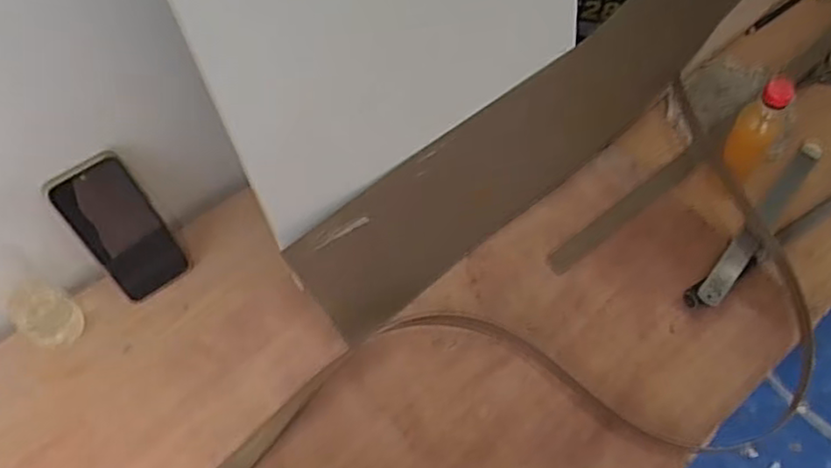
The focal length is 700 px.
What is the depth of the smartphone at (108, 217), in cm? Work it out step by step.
Edge pixels: (76, 165), (163, 287)
Actual size across the line of sight ~ 16.2 cm
Apparent size = sqrt((163 - 76)**2 + (287 - 165)**2) = 150 px
Depth = focal length * actual size / apparent size = 700 * 16.2 / 150 = 75.6 cm
